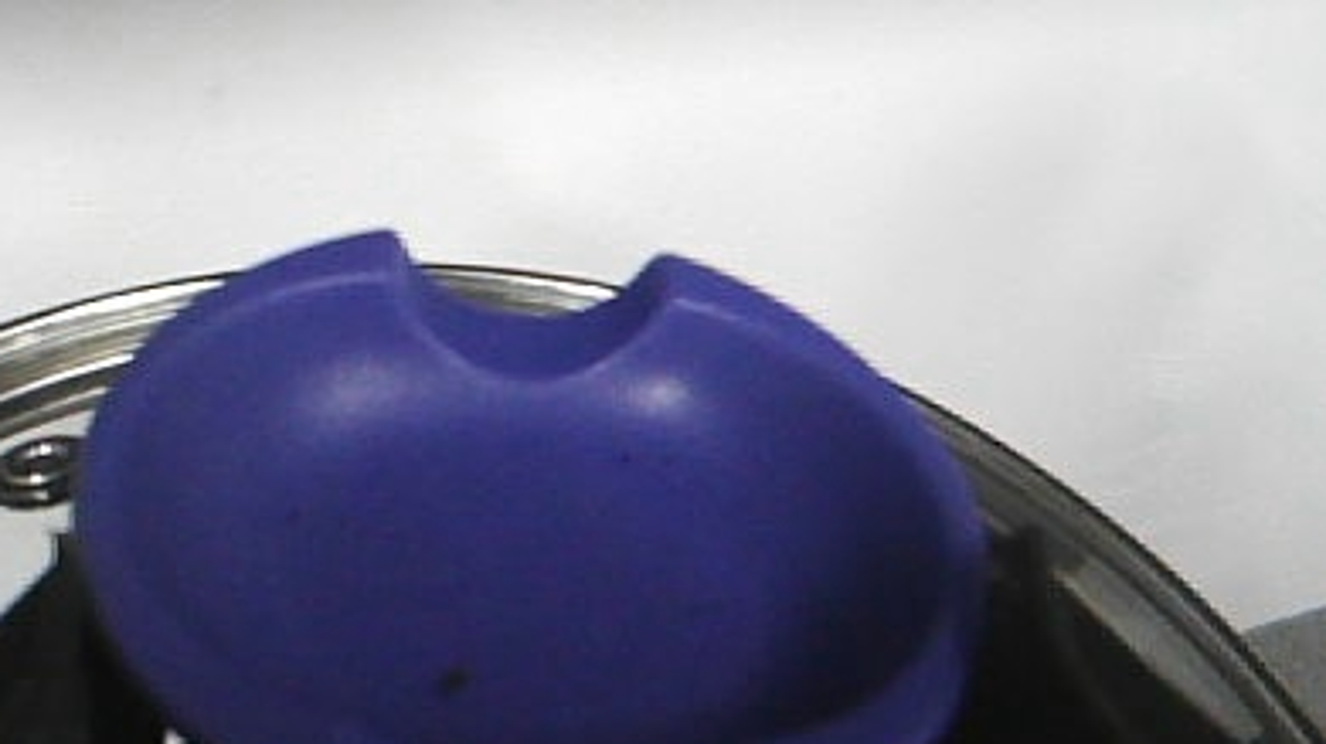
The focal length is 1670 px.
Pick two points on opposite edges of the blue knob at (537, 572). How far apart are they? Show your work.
Physical span ≈ 5.4 cm
Opposite edges: (75, 535), (976, 608)
Apparent span = √((976 - 75)² + (608 - 535)²) = 904 px
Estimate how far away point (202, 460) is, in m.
0.116
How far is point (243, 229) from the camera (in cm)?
33.2
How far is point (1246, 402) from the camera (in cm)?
49.1
